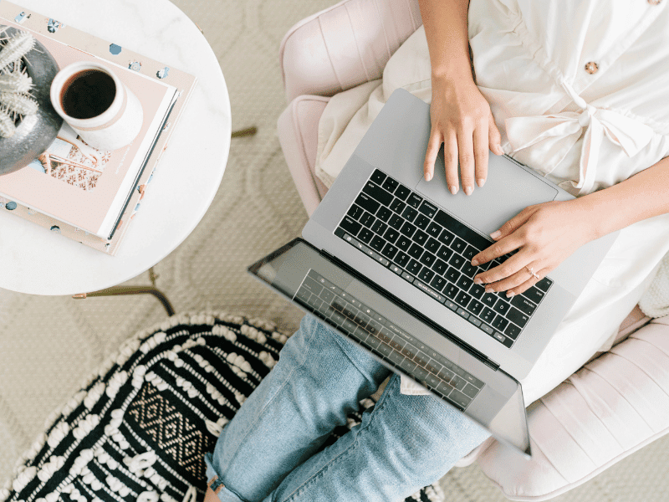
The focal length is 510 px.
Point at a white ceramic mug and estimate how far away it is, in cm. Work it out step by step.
Location: (109, 119)
Opposite edges: (58, 74), (134, 138)
Span in pixels = sqrt((134 - 58)^2 + (138 - 74)^2) = 99 px
Physical span ≈ 10.3 cm
Depth = focal length * physical span / span in pixels = 510 * 10.3 / 99 = 53.1 cm
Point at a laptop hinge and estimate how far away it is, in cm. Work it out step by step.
Location: (414, 311)
Opposite edges: (320, 251), (497, 368)
Span in pixels = sqrt((497 - 320)^2 + (368 - 251)^2) = 212 px
Physical span ≈ 26.0 cm
Depth = focal length * physical span / span in pixels = 510 * 26.0 / 212 = 62.5 cm
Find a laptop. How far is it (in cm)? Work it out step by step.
Location: (430, 270)
Opposite edges: (339, 175), (530, 453)
Span in pixels = sqrt((530 - 339)^2 + (453 - 175)^2) = 337 px
Physical span ≈ 41.3 cm
Depth = focal length * physical span / span in pixels = 510 * 41.3 / 337 = 62.5 cm
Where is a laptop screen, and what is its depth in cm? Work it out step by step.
Location: (397, 337)
Opposite edges: (272, 254), (528, 437)
Span in pixels = sqrt((528 - 272)^2 + (437 - 254)^2) = 315 px
Physical span ≈ 37.8 cm
Depth = focal length * physical span / span in pixels = 510 * 37.8 / 315 = 61.2 cm
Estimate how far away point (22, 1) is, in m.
0.619
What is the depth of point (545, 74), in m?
0.615
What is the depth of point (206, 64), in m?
0.636
